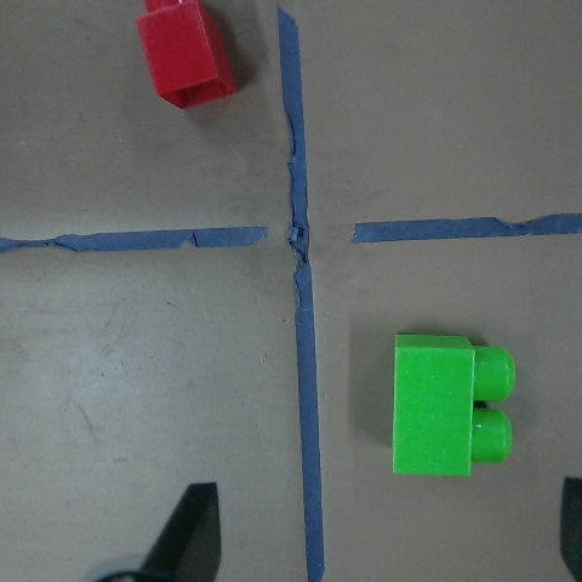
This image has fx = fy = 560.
Operator: how much to nudge the hand left or right for the red block located at (180, 35)
Give it in cm. Answer in JSON. Positive means right.
Robot: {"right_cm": -8.8}
Operator: Should the end effector go left or right so it's aligned with the green block located at (444, 435)? Answer in JSON.
Robot: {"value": "right"}
Operator: From the camera's perspective on the wrist, up or down to point at the red block located at (180, 35)? Answer in JSON.
Robot: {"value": "up"}
Operator: If the gripper moves 9 centimeters in the direction it points, is it still short of the red block located at (180, 35), or not? Answer in JSON.
Robot: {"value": true}
